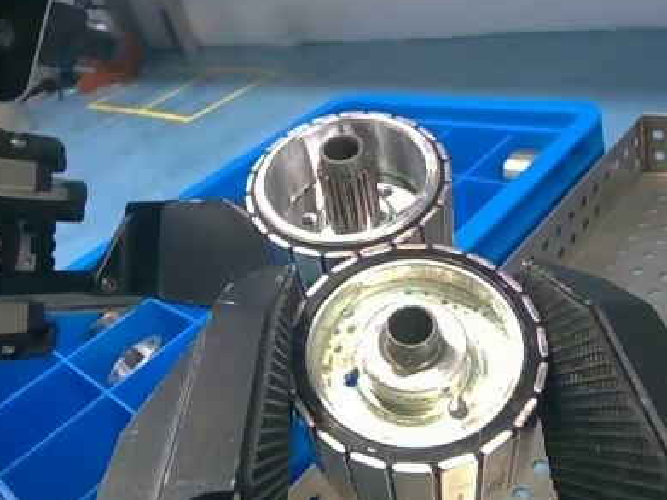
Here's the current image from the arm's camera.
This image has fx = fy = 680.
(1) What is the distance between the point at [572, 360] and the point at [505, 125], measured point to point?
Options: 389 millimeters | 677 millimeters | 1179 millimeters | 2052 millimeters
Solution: 389 millimeters
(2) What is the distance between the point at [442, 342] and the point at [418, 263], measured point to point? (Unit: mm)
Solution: 14 millimeters.
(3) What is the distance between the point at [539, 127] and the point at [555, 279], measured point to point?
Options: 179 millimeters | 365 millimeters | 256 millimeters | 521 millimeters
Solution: 365 millimeters
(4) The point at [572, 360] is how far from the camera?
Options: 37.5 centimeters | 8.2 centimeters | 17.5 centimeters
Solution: 8.2 centimeters
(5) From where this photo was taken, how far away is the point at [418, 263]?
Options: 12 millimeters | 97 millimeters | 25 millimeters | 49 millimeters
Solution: 97 millimeters
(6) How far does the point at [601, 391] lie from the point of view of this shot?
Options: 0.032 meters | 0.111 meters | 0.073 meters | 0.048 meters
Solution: 0.073 meters
